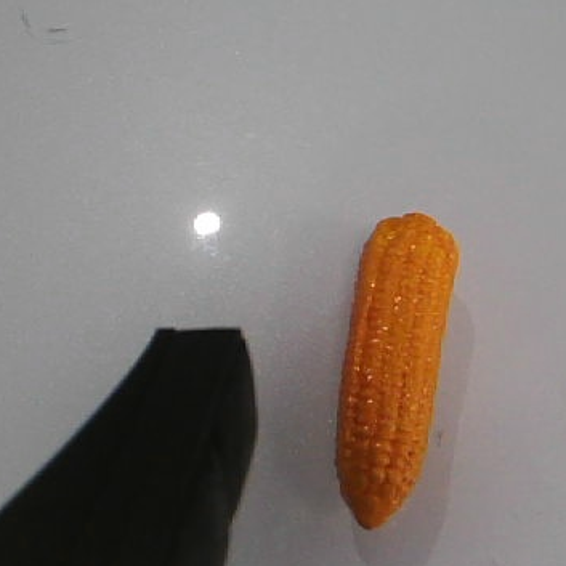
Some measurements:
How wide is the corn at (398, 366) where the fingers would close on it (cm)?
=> 4.2
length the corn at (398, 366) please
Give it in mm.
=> 138
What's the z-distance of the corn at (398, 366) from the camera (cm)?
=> 33.2
